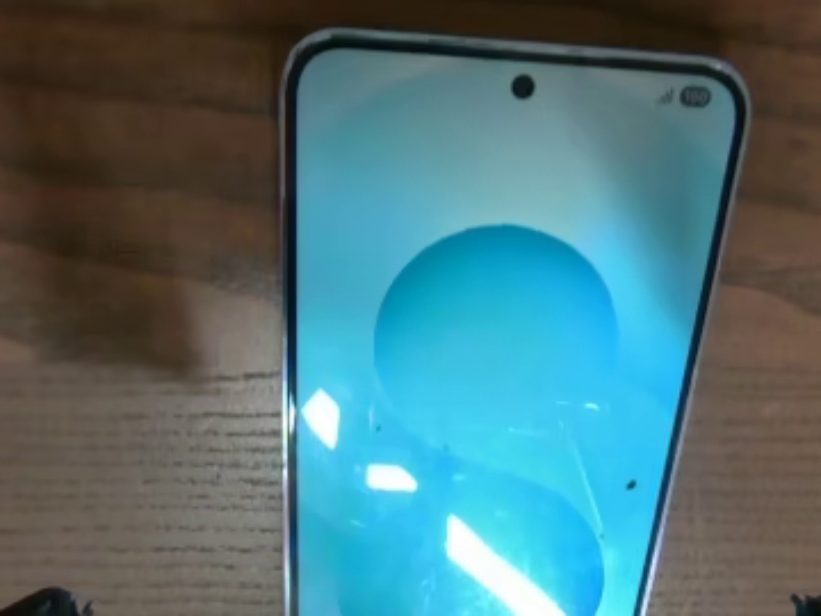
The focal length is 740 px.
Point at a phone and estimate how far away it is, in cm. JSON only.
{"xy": [511, 169], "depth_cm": 11.1}
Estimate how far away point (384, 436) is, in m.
0.13
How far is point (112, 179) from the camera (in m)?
0.12
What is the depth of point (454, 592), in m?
0.14
